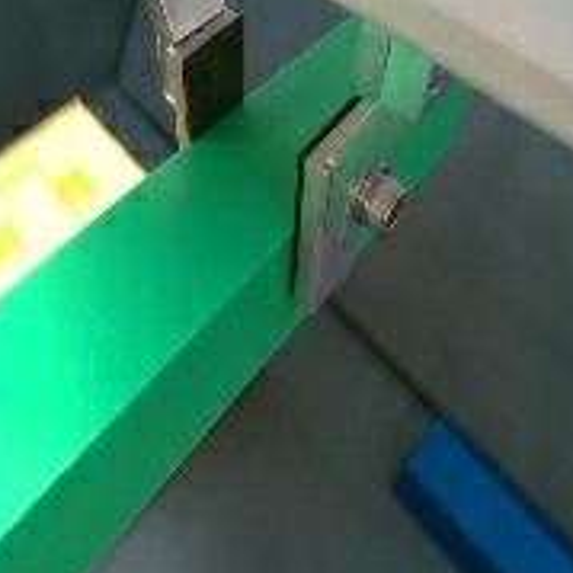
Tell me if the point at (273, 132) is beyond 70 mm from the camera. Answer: yes
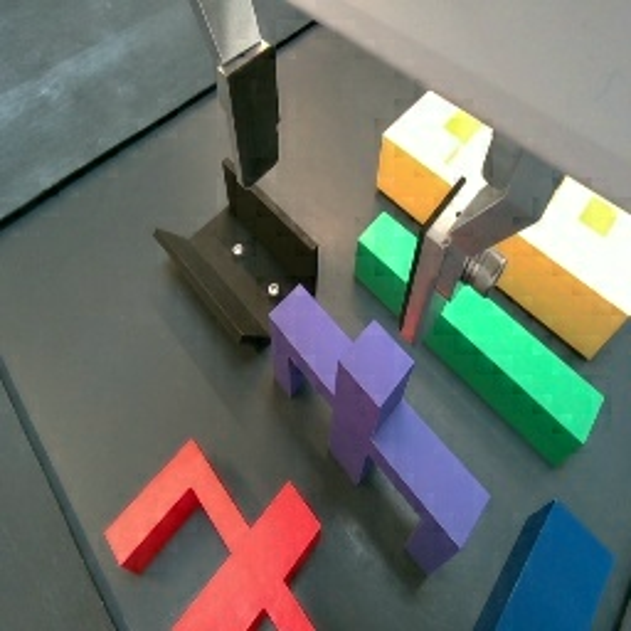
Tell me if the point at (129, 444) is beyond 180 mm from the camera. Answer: yes
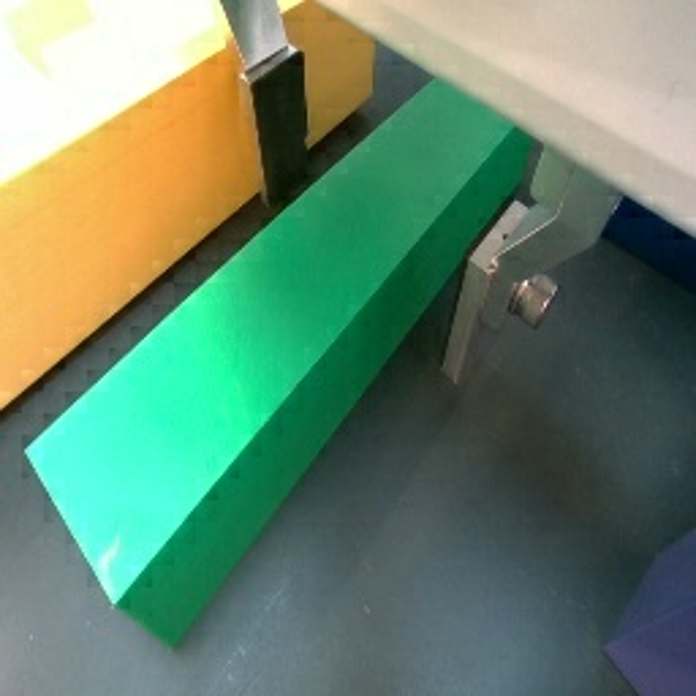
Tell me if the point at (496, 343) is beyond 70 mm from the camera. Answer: yes
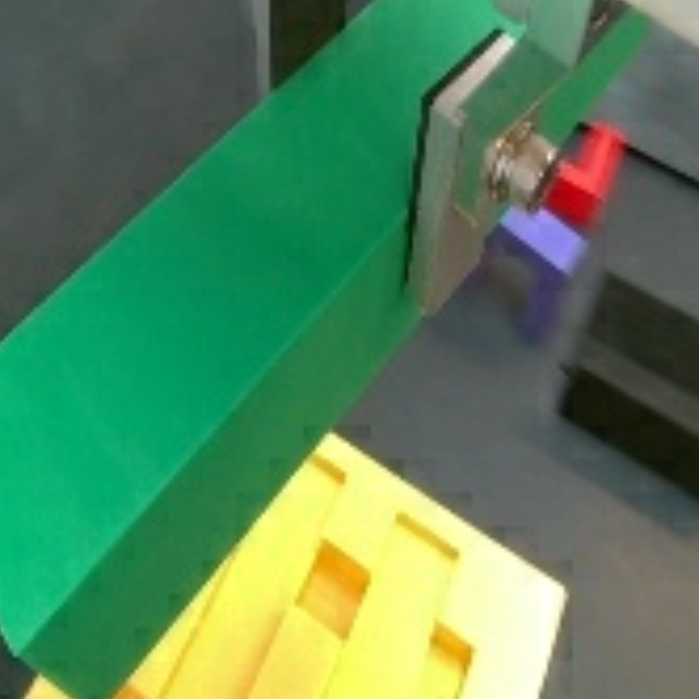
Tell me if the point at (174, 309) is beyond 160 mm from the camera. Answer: no
